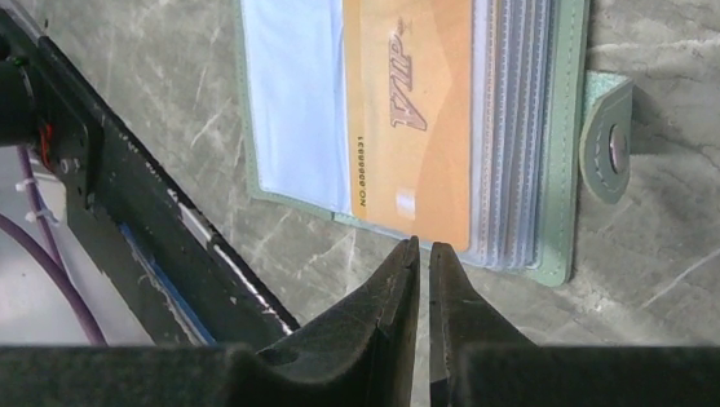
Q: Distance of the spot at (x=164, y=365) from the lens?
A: approx. 3.5 cm
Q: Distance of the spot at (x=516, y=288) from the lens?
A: approx. 17.5 cm
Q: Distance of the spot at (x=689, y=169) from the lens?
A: approx. 12.8 cm
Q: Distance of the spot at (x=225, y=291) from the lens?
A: approx. 32.0 cm
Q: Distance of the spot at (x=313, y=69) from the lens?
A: approx. 21.1 cm
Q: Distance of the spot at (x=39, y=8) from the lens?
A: approx. 44.4 cm
